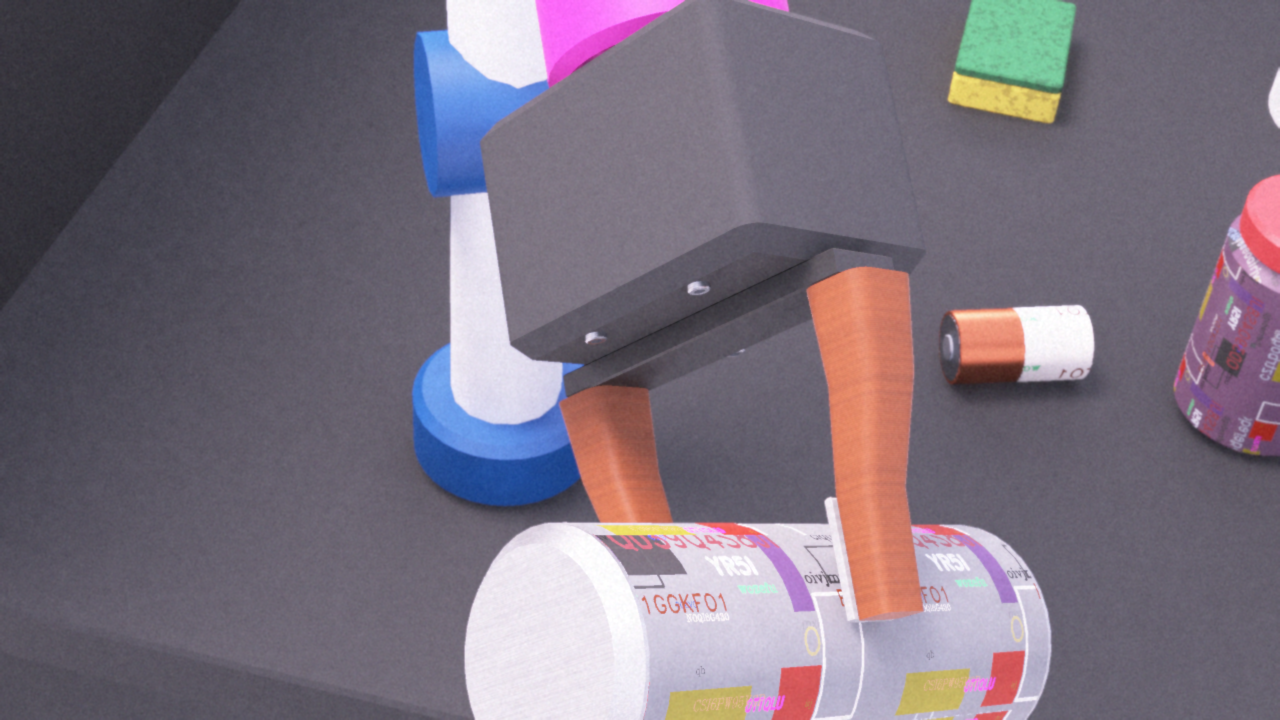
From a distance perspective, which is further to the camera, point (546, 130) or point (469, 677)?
point (546, 130)

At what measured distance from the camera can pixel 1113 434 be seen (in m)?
0.81

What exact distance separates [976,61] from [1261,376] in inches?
10.96

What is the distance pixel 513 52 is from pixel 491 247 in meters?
0.08

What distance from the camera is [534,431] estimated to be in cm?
73.7

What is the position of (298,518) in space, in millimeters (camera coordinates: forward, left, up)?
(741, 138, -64)

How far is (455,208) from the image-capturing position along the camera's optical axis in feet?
2.23

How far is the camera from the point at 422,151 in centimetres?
67.8

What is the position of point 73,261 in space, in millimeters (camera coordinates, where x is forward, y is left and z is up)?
(848, 262, 46)

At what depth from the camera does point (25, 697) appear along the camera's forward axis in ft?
3.06

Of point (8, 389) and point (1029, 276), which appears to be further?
point (1029, 276)

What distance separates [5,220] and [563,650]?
0.55 m

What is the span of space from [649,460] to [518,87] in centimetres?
23.6

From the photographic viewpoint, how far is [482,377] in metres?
0.72

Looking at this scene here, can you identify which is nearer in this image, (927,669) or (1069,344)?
(927,669)

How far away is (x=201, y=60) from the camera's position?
0.97 m

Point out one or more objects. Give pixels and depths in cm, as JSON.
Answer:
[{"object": "battery", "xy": [1015, 345], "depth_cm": 80.7}, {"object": "sponge", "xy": [1014, 57], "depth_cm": 98.4}]

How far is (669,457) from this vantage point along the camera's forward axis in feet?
2.56
